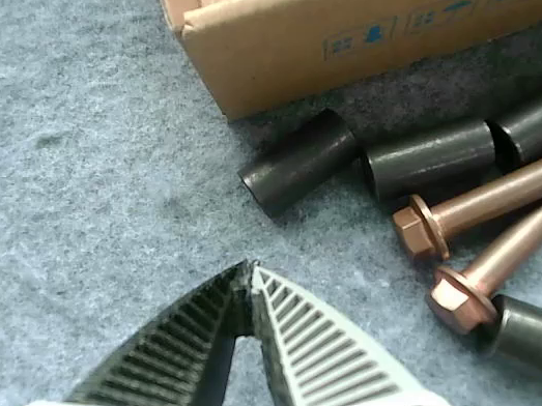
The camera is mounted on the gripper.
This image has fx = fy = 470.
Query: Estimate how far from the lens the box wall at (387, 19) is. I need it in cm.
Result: 12.0
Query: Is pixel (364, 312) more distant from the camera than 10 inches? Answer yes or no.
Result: no
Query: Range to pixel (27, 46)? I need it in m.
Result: 0.173
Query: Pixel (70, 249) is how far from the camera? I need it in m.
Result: 0.153
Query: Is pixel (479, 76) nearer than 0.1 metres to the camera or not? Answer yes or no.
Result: no
